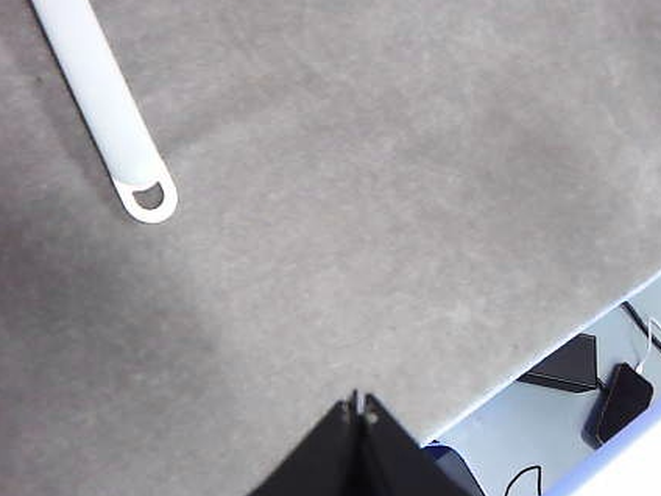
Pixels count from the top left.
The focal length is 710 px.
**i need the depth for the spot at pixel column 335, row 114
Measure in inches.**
12.0 inches

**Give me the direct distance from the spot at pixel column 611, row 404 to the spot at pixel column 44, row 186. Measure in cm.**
112.9 centimeters

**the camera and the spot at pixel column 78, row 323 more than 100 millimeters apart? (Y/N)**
Y

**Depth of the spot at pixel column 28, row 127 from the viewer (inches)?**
10.3 inches

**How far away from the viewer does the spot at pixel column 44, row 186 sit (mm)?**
255 millimeters

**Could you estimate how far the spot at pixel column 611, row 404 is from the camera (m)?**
1.181 meters

